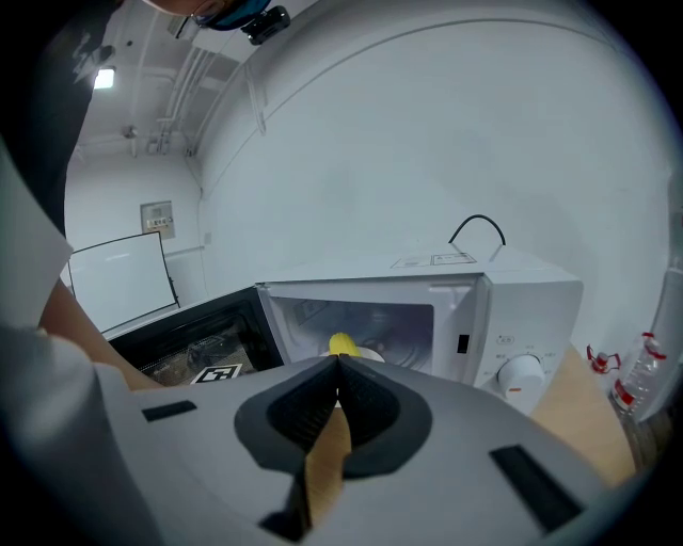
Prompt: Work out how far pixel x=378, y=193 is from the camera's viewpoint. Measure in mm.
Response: Approximately 613 millimeters

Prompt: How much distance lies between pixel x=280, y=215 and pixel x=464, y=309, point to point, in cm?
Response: Approximately 102.6 centimeters

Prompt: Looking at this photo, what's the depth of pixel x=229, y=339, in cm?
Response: Approximately 23.7 centimeters

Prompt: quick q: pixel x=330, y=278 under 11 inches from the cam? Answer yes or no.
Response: Yes

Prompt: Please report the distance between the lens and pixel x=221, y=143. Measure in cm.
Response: Approximately 115.9 centimeters

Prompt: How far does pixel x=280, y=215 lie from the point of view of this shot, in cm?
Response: Approximately 93.3 centimeters

